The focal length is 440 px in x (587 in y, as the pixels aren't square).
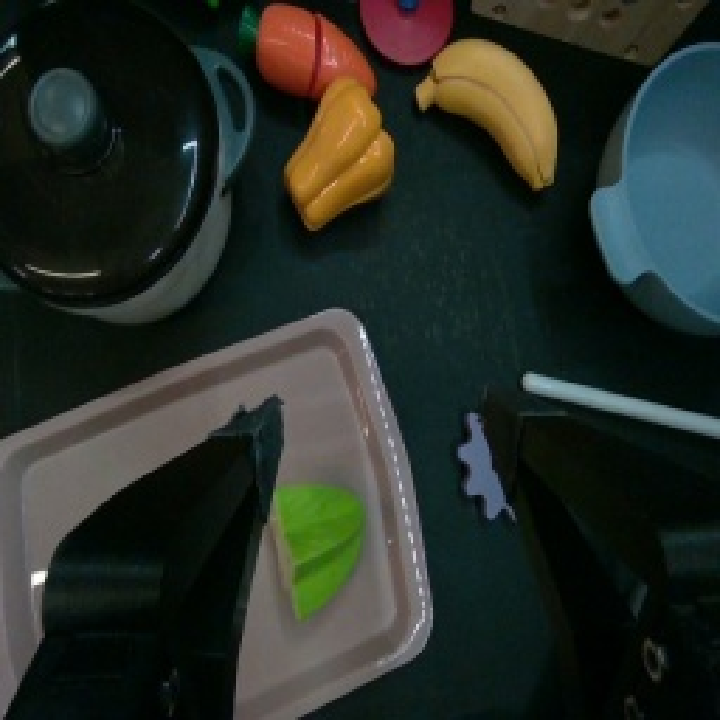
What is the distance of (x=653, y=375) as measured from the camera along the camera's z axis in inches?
11.43

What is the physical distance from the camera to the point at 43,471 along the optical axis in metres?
0.243

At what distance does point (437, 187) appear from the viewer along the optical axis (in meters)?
0.296

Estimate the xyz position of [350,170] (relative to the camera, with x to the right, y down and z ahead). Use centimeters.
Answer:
(-0.7, -8.4, 26.5)

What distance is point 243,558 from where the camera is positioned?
0.369 ft

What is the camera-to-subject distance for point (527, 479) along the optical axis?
122mm

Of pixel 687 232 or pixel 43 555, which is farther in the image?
pixel 687 232

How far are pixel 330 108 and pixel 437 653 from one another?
9.74 inches

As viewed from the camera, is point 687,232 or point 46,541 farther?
point 687,232

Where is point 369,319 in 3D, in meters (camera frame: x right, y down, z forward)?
(0.005, -0.018, 0.276)

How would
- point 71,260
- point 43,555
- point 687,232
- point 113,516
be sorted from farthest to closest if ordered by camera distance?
point 687,232
point 43,555
point 71,260
point 113,516

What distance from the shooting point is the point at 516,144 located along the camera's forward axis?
28.8 centimetres

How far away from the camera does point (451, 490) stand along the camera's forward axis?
0.867ft

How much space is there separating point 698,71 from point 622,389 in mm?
159

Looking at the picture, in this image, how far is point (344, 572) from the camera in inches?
9.40

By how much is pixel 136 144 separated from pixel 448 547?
0.222 metres

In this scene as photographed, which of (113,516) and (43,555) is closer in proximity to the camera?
(113,516)

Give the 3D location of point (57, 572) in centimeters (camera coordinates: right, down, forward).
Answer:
(-4.9, 2.6, 7.0)

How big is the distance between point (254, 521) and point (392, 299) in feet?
0.586

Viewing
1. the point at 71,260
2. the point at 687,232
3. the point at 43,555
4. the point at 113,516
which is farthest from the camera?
the point at 687,232

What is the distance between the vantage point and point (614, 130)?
27.0 centimetres

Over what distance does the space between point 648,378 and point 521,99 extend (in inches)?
6.32

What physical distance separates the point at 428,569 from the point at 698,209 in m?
0.268
